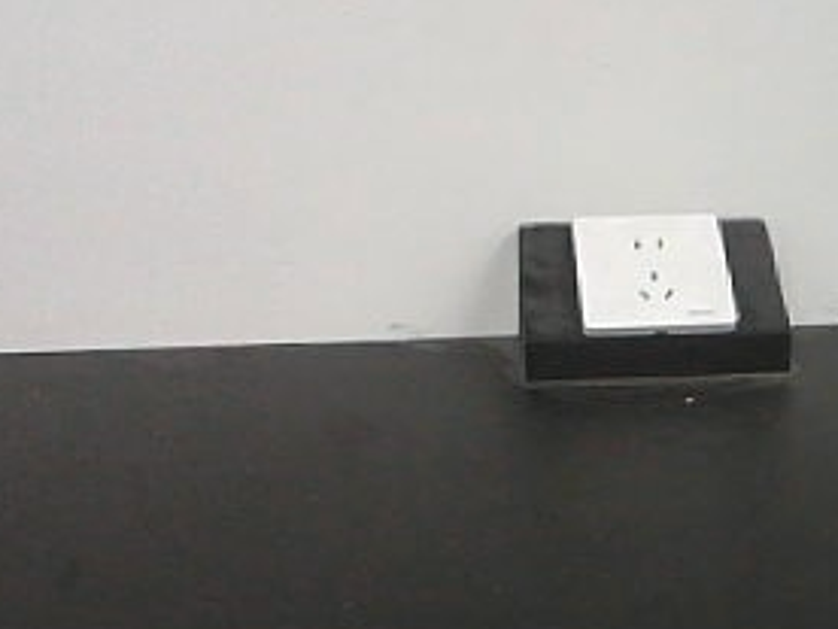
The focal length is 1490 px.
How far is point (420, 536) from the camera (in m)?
0.624
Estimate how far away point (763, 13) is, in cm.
84.7
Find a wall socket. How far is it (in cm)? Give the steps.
Position in the image: (654, 274)
Opposite edges: (579, 277), (731, 273)
Size in the image = √((731 - 579)² + (277 - 273)²) = 152 px
Actual size ≈ 8.5 cm
Distance = focal length × actual size / size in the image = 1490 × 8.5 / 152 = 83.3 cm
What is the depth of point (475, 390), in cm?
79.7
